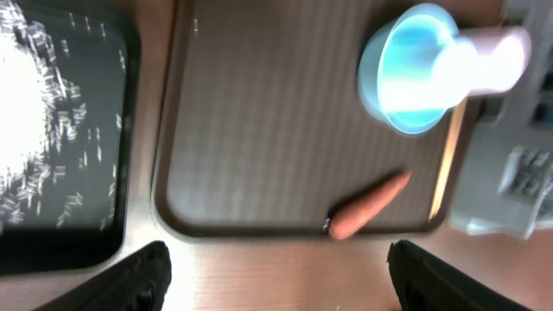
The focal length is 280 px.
Question: Using the camera axes x right, y down, z forward, what are the x, y, z coordinates of the carrot in inches?
Answer: [3.7, 2.5, 12.6]

